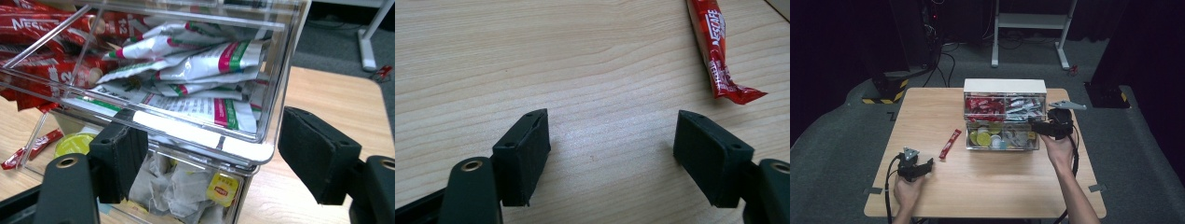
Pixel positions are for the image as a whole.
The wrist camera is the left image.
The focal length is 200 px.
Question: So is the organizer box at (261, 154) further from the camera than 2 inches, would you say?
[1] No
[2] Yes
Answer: 2

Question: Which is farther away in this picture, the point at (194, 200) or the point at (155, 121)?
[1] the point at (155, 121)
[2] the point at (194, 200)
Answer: 2

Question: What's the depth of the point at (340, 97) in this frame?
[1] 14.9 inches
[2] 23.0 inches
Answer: 1

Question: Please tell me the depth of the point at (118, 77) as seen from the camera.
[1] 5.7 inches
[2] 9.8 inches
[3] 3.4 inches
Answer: 1

